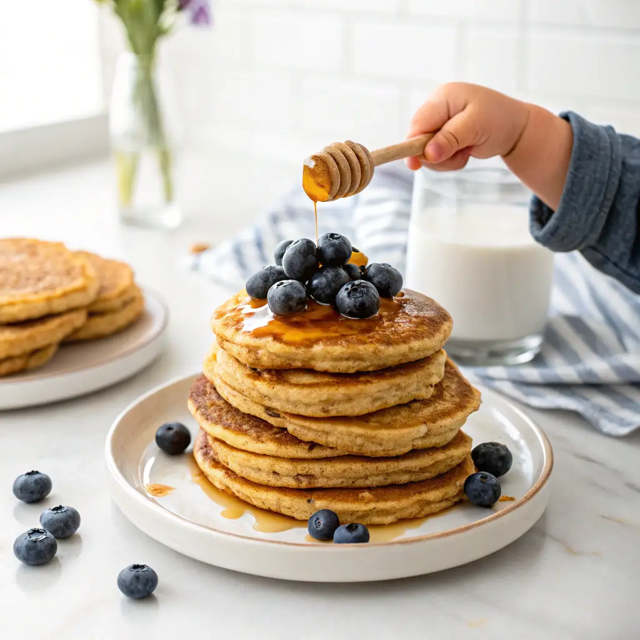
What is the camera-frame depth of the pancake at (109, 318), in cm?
78.2
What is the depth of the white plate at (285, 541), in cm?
58.0
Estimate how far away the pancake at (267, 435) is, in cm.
60.3
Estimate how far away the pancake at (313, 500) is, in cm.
59.3
